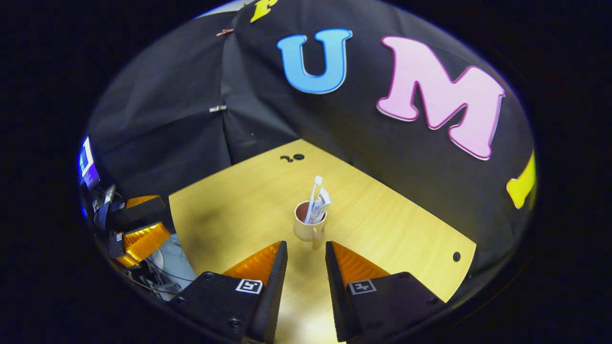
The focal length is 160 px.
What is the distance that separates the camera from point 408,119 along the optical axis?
0.319 metres

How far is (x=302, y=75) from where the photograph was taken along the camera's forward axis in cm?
43.1

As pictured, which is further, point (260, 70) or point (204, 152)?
point (204, 152)

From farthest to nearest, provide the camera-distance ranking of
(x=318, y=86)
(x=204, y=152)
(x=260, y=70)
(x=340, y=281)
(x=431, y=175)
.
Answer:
1. (x=204, y=152)
2. (x=260, y=70)
3. (x=318, y=86)
4. (x=431, y=175)
5. (x=340, y=281)

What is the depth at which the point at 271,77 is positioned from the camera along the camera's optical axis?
20.06 inches

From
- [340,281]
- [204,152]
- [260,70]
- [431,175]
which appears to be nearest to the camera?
[340,281]

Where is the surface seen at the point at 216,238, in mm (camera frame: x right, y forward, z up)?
(-272, 369, -213)

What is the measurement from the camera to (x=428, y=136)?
0.303 meters

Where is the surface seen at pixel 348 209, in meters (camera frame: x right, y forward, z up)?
(0.141, 0.487, -0.127)

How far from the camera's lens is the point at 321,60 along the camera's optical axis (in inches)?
13.60

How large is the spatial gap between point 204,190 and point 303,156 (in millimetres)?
476

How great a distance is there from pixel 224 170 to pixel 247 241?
15.67 inches

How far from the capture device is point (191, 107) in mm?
596

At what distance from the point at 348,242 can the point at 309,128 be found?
557mm

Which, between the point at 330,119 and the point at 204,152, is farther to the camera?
the point at 204,152

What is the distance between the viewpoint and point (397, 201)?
20.10 inches

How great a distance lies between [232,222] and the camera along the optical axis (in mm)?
421

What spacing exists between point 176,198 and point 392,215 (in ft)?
2.777

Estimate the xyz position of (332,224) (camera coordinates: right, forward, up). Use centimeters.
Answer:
(7.7, 44.1, -16.8)

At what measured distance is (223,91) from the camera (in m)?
0.634

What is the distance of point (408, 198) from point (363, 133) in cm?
33.9

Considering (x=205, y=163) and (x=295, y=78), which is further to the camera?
(x=205, y=163)

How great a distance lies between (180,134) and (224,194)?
0.561 metres
